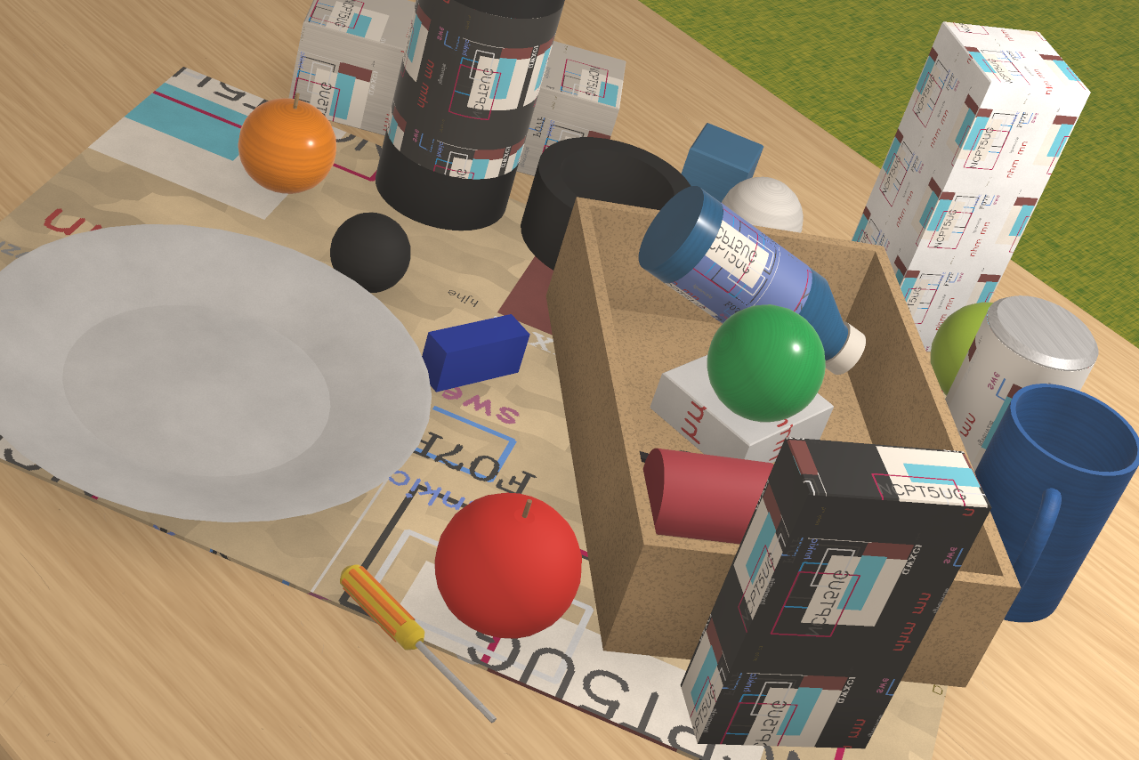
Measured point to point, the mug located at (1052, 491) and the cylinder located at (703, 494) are 0.182 m apart.
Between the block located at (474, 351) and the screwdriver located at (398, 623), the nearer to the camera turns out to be the screwdriver.
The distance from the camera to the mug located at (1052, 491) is 1.005 m.
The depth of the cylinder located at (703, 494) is 1.016 m.
